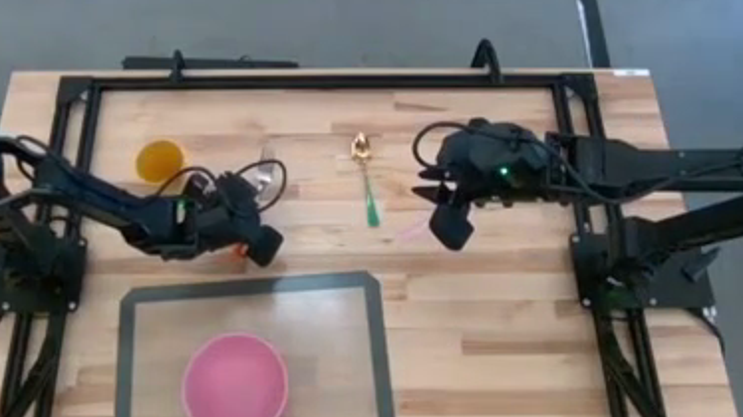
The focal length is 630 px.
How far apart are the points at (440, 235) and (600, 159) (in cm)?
21.6
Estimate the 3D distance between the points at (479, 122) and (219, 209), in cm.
37.8
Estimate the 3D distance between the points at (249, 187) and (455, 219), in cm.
29.9
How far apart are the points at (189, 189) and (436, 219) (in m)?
0.40
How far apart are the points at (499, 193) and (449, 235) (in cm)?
8.3
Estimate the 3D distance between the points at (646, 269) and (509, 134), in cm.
35.7
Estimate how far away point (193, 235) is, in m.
0.85
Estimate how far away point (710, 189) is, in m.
0.71
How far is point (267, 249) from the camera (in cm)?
93.8
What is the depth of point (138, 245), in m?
0.82
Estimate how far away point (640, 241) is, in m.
0.89
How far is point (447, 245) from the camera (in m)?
0.84
